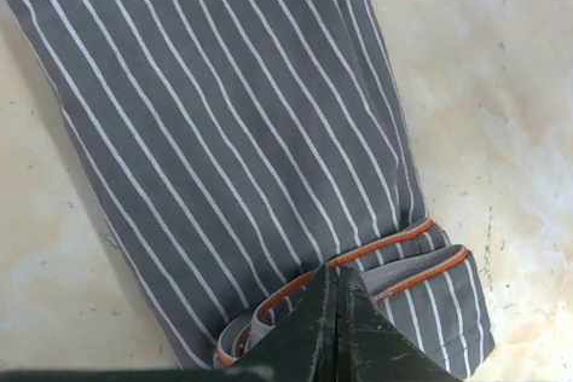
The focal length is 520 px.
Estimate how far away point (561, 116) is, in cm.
21.9
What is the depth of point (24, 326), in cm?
13.0
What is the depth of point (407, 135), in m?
0.18
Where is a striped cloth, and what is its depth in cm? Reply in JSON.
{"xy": [198, 25], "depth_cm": 14.1}
